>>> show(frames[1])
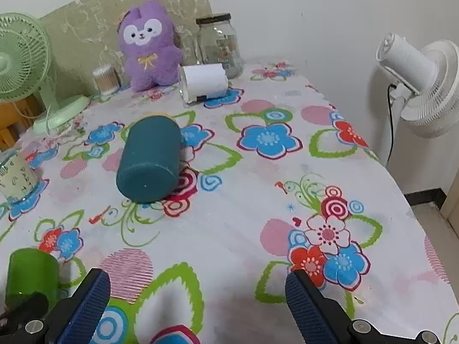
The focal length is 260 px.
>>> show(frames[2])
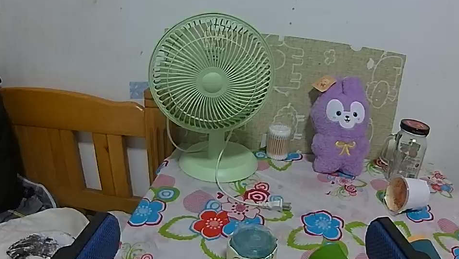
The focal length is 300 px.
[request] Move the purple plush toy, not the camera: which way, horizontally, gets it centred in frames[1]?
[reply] right
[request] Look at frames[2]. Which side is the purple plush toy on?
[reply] right
